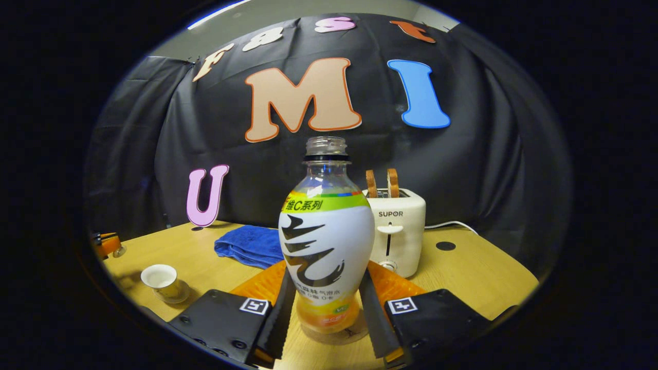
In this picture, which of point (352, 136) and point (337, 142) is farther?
point (352, 136)

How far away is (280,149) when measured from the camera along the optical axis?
530mm

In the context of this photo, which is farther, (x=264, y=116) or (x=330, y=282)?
(x=264, y=116)

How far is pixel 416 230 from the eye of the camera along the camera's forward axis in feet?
0.749

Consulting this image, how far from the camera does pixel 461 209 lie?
0.430 m

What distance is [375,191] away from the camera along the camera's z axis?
33.1cm

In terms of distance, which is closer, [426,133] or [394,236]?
[394,236]

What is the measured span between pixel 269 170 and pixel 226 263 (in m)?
0.387

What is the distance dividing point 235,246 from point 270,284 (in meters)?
0.366

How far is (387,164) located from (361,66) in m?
0.404

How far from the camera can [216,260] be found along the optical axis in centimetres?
32.8

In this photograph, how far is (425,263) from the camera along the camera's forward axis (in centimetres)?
28.8

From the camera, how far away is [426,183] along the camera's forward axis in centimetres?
45.4

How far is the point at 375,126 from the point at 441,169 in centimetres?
26.6

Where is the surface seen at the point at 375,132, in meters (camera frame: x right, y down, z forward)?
(0.144, -0.198, 0.470)

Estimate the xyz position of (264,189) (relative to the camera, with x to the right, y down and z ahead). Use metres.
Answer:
(-0.248, 0.003, 0.605)

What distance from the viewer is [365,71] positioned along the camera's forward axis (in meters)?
0.414
